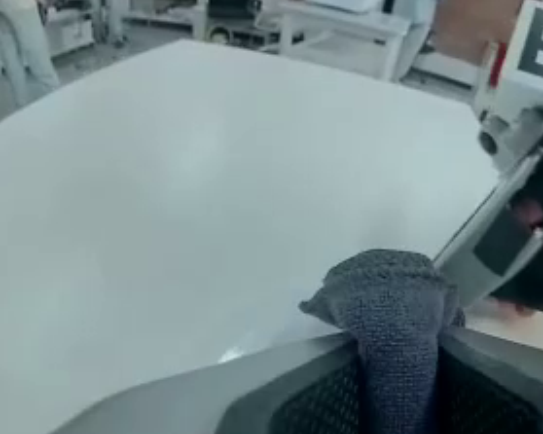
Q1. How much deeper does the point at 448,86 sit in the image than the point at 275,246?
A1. Close to 302.2 cm.

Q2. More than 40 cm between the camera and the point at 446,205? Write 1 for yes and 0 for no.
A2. 0

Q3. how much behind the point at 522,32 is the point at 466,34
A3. I'd say 286.1 cm.

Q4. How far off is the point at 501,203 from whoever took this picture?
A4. Approximately 10.0 cm.

